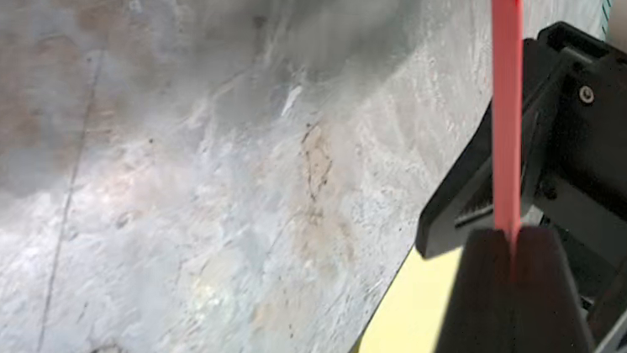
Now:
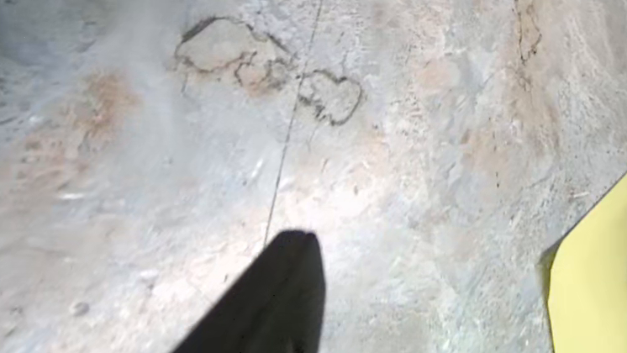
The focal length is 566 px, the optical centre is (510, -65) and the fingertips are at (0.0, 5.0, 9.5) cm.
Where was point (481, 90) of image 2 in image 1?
[268, 256]
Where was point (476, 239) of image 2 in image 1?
out of view
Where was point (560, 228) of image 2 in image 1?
[356, 329]
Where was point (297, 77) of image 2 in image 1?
out of view
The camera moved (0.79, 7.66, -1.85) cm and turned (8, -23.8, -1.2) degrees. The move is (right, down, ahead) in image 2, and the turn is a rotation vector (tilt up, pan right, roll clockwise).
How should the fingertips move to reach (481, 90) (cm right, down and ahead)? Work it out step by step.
In image 1: (268, 256)
Lens distortion: small
Corrected for the turn = (268, 256) rotated by (-8, 23.8, 1.2) degrees = (500, 332)
Disparity in y = 332 - 90 = 242 px
Pixels from centre = 332 - (-65) = 397 px
Depth = (focal length * move down - pixels from centre * move ahead) / disparity = (566 * 7.66 - 397 * (-1.85)) / 242 = (4335.56 - (-734.45)) / 242 = 5070.01 / 242 = 21.0 cm
Right of the camera ~ -1.1 cm
Down from the camera ~ 5.4 cm
From the fingertips = (right, down, depth) - fingertips = (-1.1, 5.4, 21.0) - (0.0, 5.0, 9.5) = (-1.1, 0.4, 11.5) cm
Between the fingers? no
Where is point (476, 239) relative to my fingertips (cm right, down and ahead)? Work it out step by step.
In image 1: out of view, so can't triangulate
Estimated depth ~ 21.8 cm
Right of the camera ~ -1.3 cm
Down from the camera ~ 11.0 cm
From the fingertips = (right, down, depth) - fingertips = (-1.3, 11.0, 21.8) - (0.0, 5.0, 9.5) = (-1.3, 6.0, 12.3) cm
Between the fingers? no
